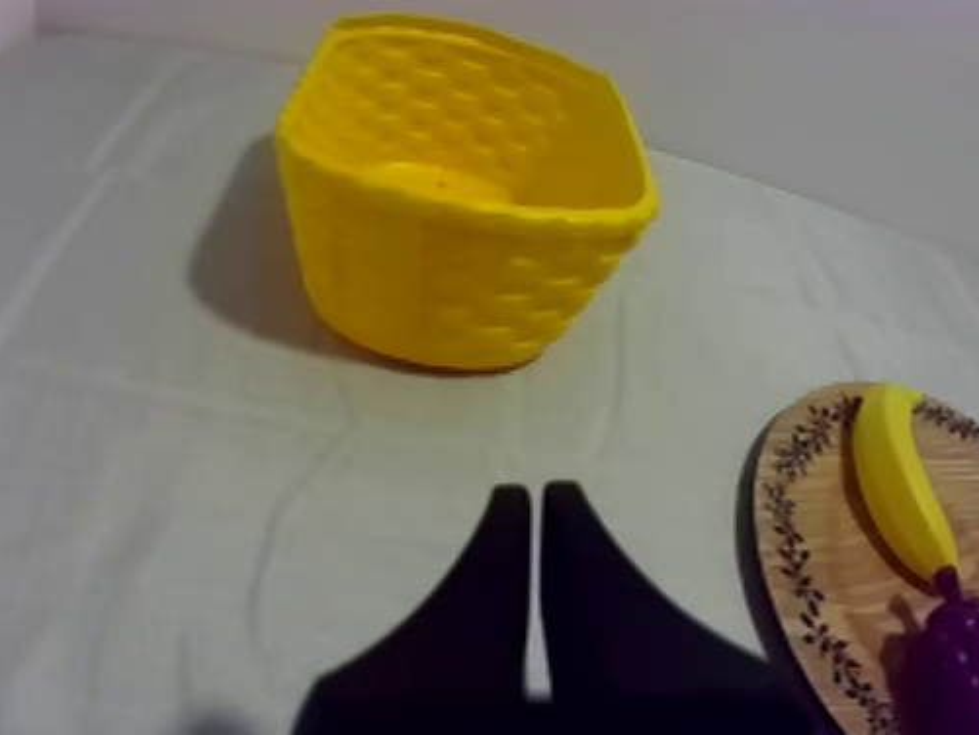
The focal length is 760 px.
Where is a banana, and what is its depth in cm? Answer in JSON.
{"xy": [901, 501], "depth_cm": 38.6}
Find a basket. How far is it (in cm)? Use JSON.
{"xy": [399, 153], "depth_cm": 51.3}
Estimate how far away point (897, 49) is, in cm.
61.5
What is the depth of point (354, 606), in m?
0.286
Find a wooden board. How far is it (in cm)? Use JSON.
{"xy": [851, 606], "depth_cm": 35.2}
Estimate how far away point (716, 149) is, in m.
0.693
